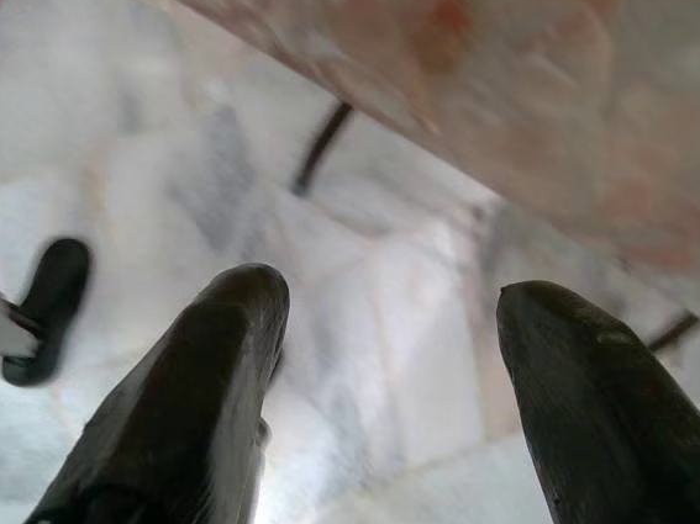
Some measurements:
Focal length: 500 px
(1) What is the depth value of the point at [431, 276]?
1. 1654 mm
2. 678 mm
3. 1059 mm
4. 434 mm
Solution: 2.
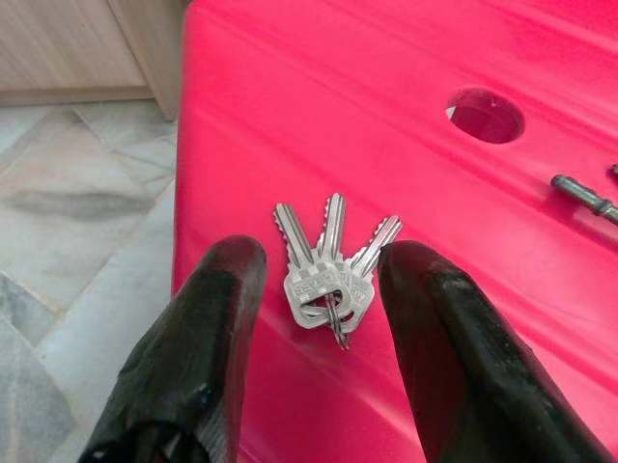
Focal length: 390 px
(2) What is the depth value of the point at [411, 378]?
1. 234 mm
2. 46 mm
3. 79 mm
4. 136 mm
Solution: 3.
